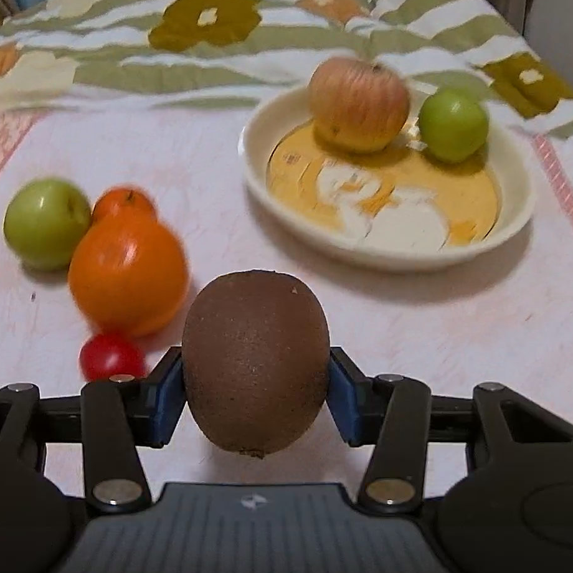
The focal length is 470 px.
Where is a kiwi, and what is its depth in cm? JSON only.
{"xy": [257, 329], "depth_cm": 12.2}
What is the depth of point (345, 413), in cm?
10.5
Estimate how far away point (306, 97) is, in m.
0.34
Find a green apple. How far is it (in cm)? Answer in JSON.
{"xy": [46, 219], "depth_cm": 23.9}
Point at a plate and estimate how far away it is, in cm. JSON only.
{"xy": [284, 112], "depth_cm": 33.5}
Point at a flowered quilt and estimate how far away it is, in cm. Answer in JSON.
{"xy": [129, 45], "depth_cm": 91.2}
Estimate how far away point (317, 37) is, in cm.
80.7
